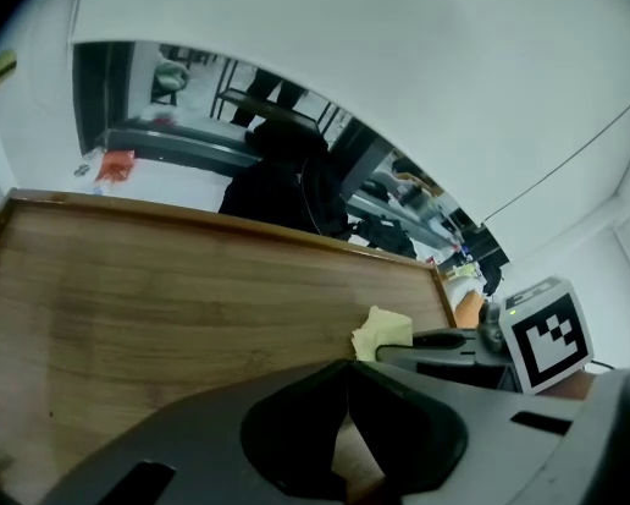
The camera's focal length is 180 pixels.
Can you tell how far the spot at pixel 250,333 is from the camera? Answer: Roughly 14.3 centimeters
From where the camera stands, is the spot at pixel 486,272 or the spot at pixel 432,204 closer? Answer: The spot at pixel 432,204
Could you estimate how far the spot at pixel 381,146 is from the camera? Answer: Roughly 52.7 centimeters
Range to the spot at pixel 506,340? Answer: Roughly 7.6 centimeters
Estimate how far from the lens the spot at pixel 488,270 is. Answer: Roughly 153.4 centimeters
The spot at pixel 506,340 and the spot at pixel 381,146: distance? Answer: Roughly 60.7 centimeters
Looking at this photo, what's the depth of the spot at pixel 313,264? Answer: Roughly 20.5 centimeters
